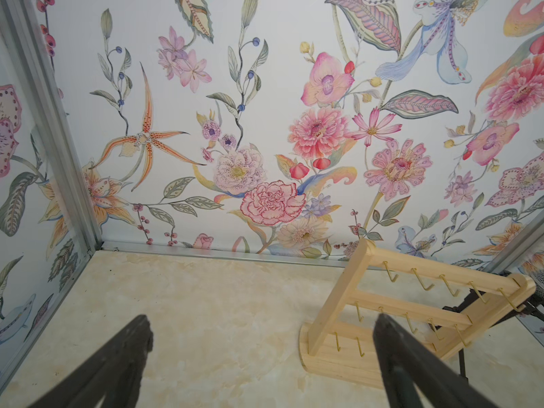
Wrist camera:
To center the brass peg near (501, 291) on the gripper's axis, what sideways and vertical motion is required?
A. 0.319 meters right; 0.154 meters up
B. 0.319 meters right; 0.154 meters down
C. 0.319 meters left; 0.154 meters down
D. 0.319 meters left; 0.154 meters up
B.
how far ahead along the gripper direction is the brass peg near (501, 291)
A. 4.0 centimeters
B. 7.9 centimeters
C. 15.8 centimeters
C.
